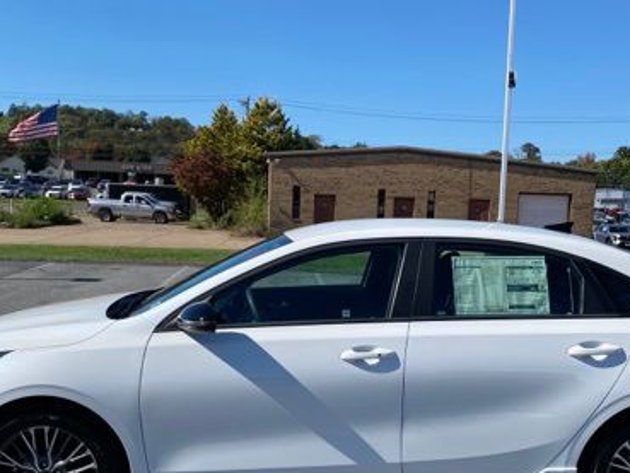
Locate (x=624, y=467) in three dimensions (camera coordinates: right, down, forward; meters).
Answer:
(1.51, 1.12, 4.01)

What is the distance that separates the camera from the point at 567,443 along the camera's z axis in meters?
3.99

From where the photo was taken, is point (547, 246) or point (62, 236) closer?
point (547, 246)

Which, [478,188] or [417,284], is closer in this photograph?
[417,284]

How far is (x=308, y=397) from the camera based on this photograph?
12.8 feet

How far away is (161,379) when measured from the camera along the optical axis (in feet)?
12.8

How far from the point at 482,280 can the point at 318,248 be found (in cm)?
84

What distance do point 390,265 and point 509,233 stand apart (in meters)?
0.66

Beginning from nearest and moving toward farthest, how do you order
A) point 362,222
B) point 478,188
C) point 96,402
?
1. point 96,402
2. point 362,222
3. point 478,188

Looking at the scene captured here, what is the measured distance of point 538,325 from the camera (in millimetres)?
4066

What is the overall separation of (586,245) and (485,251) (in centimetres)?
56

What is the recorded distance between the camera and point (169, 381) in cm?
390

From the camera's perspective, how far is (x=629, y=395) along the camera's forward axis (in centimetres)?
395

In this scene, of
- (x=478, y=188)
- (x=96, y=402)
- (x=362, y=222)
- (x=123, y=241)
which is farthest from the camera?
(x=478, y=188)

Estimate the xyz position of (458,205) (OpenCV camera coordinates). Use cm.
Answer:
(735, -156, 4312)

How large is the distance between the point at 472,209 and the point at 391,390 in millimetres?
40298

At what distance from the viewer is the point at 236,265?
13.9 feet

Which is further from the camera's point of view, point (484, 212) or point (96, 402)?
point (484, 212)

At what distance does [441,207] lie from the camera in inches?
1694

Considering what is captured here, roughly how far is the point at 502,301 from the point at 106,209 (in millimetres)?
53989

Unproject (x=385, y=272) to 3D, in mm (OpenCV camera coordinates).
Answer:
(354, 182, 4236)

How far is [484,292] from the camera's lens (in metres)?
4.16

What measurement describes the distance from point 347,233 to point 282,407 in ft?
3.17
